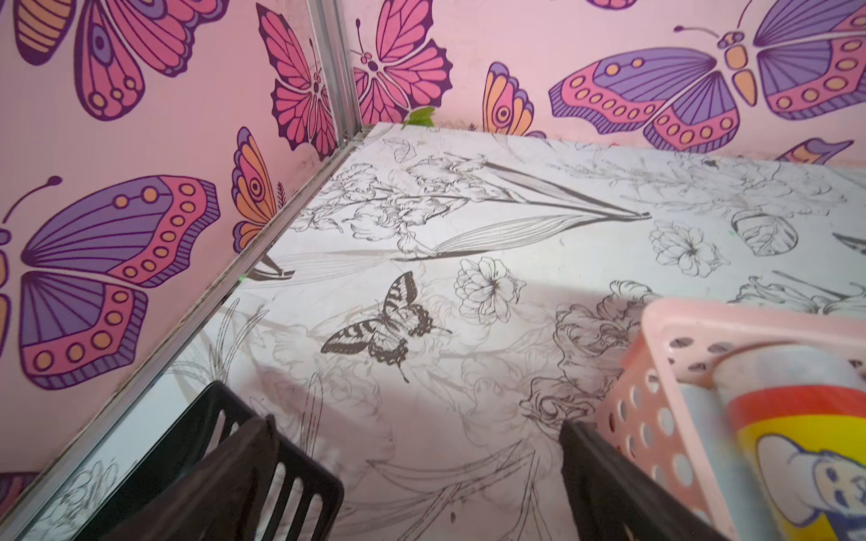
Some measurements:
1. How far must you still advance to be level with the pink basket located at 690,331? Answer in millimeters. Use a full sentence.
Along the gripper's pointing direction, the pink basket located at 690,331 lies ahead of the fingertips by 38 mm.
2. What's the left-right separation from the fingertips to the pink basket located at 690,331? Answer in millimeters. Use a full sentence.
Laterally, the pink basket located at 690,331 lies away from the gripper tips by 113 mm to the right.
